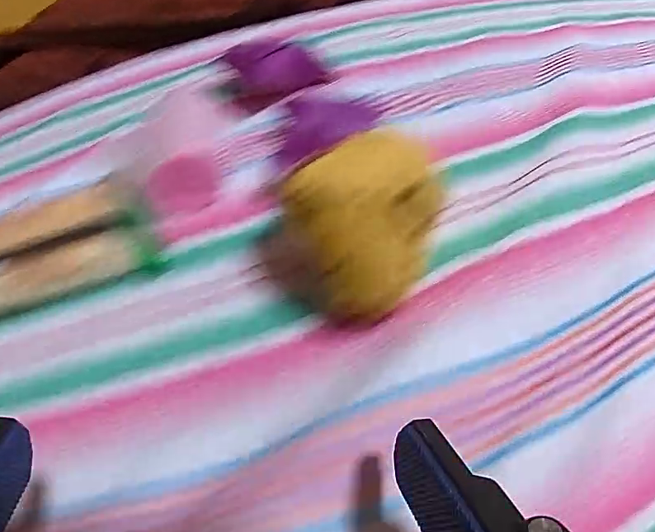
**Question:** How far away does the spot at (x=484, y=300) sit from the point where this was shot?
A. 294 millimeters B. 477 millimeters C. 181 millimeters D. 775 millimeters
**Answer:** C

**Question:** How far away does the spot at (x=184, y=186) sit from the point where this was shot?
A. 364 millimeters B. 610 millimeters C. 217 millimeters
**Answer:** C

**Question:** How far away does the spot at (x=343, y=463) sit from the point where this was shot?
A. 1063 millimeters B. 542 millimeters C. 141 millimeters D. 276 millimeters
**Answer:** C

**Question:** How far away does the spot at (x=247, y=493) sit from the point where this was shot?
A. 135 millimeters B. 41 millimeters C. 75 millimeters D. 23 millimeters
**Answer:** A

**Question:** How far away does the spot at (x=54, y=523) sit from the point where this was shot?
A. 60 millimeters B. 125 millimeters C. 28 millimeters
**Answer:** B

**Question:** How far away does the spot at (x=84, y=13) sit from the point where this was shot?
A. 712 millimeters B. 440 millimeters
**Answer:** B

